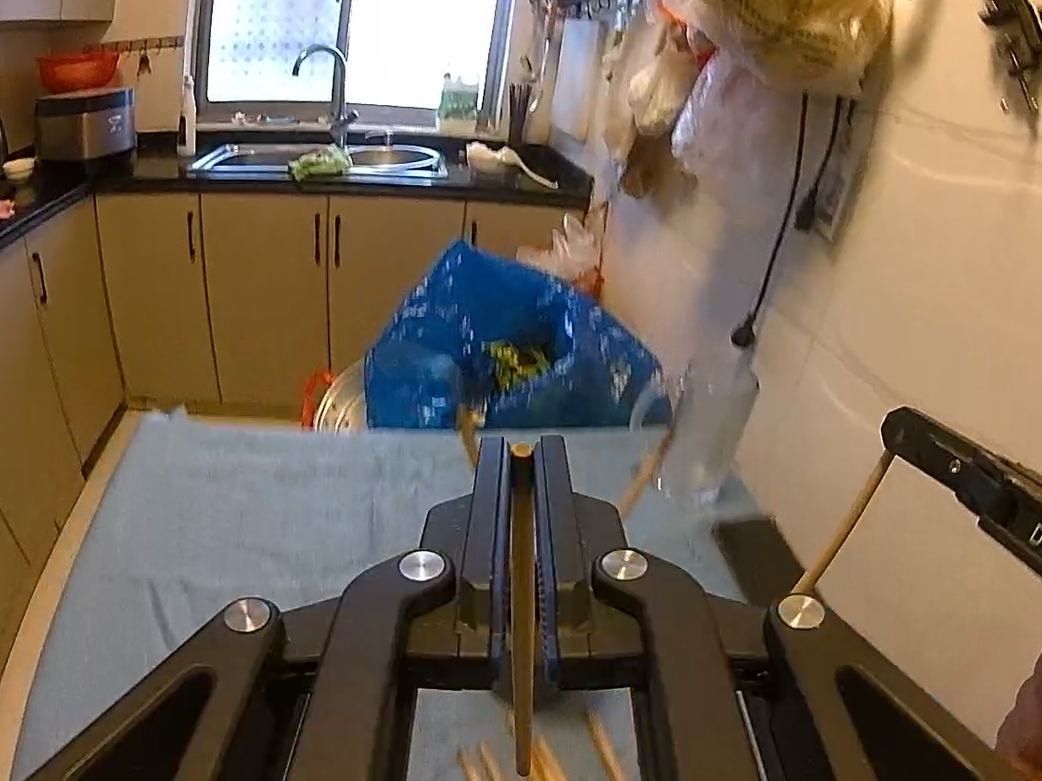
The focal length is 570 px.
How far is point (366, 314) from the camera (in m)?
1.561
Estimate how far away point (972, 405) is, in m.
0.424
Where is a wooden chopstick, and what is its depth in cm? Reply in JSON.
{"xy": [595, 725], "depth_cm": 33.4}
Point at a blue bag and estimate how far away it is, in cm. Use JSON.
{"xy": [431, 363], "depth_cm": 85.5}
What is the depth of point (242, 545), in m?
0.435
